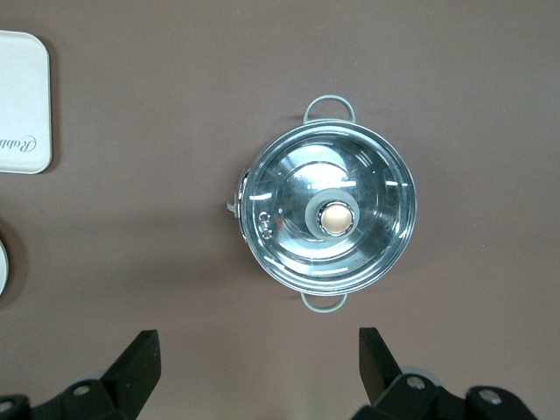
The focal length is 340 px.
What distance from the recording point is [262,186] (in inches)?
19.01

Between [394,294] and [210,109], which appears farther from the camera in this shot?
[394,294]

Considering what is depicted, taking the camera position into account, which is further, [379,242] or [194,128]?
[194,128]

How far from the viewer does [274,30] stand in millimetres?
541

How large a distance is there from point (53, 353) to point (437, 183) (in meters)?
0.761

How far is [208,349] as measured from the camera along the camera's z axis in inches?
24.57

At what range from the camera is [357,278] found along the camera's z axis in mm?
486

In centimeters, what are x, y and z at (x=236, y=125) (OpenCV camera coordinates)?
(-7.6, -14.3, 56.4)

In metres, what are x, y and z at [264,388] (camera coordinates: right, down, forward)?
(-0.033, 0.335, 0.637)

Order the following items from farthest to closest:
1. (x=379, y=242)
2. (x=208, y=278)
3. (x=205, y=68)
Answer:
(x=208, y=278) → (x=205, y=68) → (x=379, y=242)

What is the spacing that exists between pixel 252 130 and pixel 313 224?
0.736ft

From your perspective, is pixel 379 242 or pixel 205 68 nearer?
pixel 379 242

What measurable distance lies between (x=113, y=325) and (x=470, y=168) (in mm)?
698

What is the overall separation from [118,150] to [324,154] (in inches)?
13.48

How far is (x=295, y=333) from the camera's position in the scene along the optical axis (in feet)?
2.046

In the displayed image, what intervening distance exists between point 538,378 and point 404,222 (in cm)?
47.6

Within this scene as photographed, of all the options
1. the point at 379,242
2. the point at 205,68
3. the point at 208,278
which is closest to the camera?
the point at 379,242

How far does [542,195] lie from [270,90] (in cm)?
51.3

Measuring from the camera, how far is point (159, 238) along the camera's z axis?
1.941 ft

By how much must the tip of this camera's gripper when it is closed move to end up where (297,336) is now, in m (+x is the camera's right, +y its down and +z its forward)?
(0.038, 0.171, 0.461)

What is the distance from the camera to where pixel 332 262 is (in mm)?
512

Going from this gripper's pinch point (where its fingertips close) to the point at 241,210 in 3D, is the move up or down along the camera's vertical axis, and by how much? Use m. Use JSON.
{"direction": "up", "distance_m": 0.061}

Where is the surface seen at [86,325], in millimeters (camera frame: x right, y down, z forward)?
(-358, 208, 613)

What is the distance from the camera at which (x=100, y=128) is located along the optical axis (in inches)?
21.96

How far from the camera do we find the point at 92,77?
0.545 m

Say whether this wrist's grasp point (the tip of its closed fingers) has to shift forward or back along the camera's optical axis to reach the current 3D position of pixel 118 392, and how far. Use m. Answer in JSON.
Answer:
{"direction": "back", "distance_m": 0.050}

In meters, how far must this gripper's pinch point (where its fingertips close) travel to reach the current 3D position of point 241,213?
0.311
